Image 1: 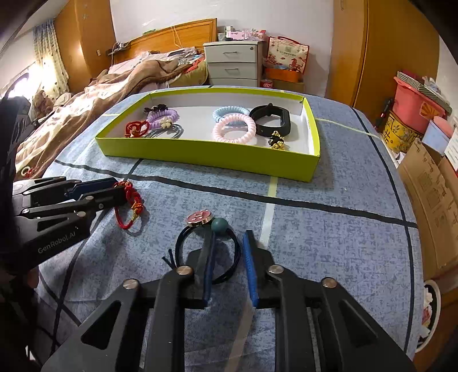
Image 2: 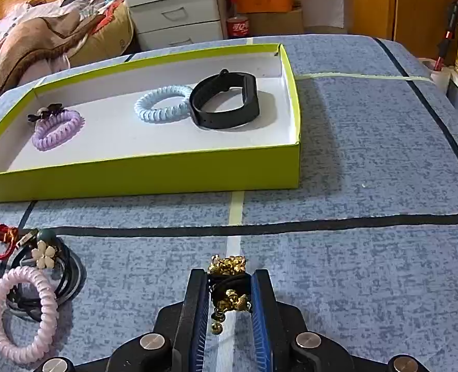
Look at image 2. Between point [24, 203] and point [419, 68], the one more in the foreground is point [24, 203].
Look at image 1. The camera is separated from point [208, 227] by 12.5 centimetres.
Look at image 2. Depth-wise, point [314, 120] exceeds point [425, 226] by 7.8 centimetres.
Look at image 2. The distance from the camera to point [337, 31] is 155.2 centimetres.
